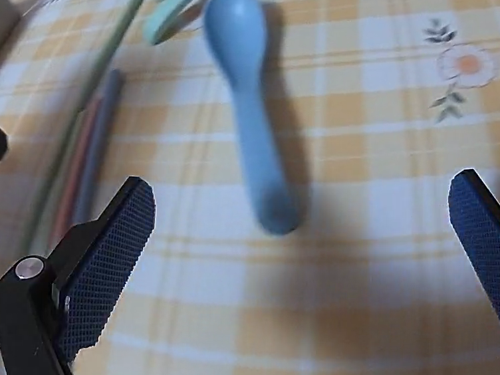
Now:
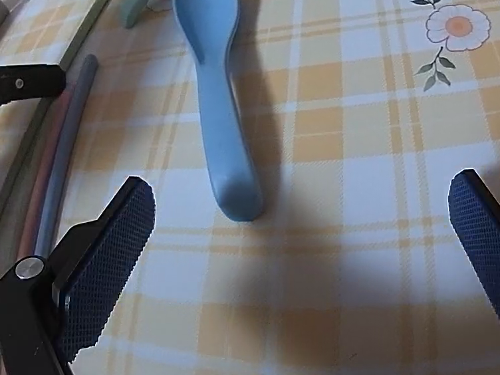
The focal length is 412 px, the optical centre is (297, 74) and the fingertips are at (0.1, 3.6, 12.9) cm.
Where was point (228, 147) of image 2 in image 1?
[263, 167]
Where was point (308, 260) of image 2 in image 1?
[337, 270]
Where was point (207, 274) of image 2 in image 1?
[244, 282]
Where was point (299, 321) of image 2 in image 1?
[331, 322]
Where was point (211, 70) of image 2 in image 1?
[244, 94]
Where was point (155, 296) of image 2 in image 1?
[194, 302]
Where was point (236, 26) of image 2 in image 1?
[265, 53]
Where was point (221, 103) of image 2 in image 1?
[255, 126]
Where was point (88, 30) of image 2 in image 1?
[115, 45]
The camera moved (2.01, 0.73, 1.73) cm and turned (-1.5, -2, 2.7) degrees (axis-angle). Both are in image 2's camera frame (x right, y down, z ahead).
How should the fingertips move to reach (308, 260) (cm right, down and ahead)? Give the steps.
In image 1: (337, 270)
Lens distortion: large, but it mostly cancels out here
Corrected for the turn = (337, 270) rotated by (1.5, 2, -2.7) degrees = (360, 255)
Parallax in x = 360 - 308 = 52 px
Pixels from centre = 360 - 297 = 63 px
Depth = (focal length × move right - pixels from centre × move ahead) / parallax = (412 × 2.01 - 63 × 1.73) / 52 = (828.12 - 108.99) / 52 = 719.13 / 52 = 13.8 cm
Right of the camera ≈ 0.4 cm
Down from the camera ≈ 6.7 cm
Offset = (right, down, depth) - fingertips = (0.4, 6.7, 13.8) - (0.1, 3.6, 12.9) = (0.3, 3.1, 0.9) cm
If I closed now, would that point be between the fingertips? no
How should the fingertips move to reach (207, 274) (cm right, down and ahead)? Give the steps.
In image 1: (244, 282)
Lens distortion: large, but it mostly cancels out here
Corrected for the turn = (244, 282) rotated by (1.5, 2, -2.7) degrees = (269, 270)
Parallax in x = 269 - 207 = 62 px
Pixels from centre = 269 - 297 = -28 px
Depth = (focal length × move right - pixels from centre × move ahead) / parallax = (412 × 2.01 - (-28) × 1.73) / 62 = (828.12 - (-48.44)) / 62 = 876.56 / 62 = 14.1 cm
Right of the camera ≈ -3.5 cm
Down from the camera ≈ 7.6 cm
Offset = (right, down, depth) - fingertips = (-3.5, 7.6, 14.1) - (0.1, 3.6, 12.9) = (-3.6, 4.0, 1.2) cm
If I closed now, would that point be between the fingertips? no
